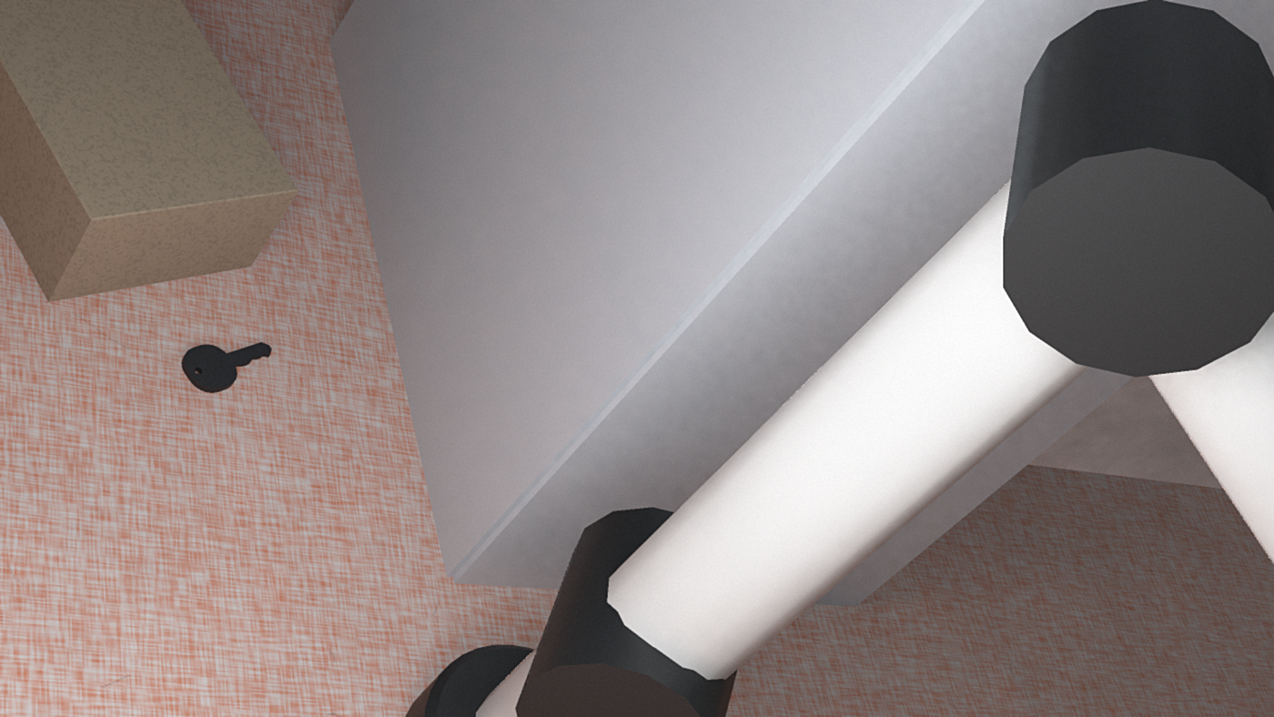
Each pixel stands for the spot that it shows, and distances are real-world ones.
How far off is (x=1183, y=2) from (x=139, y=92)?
50.1 centimetres

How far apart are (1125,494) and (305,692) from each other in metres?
0.669

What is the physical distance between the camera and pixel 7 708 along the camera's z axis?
0.741 m

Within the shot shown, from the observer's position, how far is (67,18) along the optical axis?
0.902 meters

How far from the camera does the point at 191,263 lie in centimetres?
91.9

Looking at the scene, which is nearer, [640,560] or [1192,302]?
[1192,302]

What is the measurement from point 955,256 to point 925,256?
0.172 m

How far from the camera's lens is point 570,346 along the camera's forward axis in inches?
32.90

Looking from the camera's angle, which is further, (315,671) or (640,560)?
(315,671)

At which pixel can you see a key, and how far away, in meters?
(218, 365), 0.902 meters

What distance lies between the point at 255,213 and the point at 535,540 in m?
0.216

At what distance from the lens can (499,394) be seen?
884 mm

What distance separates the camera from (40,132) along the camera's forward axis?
85.0 centimetres

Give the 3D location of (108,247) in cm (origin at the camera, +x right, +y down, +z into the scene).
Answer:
(-25.0, -5.3, 86.2)

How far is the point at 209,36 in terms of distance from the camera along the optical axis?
104.8 cm

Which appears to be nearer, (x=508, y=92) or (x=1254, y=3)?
(x=1254, y=3)

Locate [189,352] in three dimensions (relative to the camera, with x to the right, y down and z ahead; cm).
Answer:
(-22.0, -0.3, 89.7)

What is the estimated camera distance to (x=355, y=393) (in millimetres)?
945
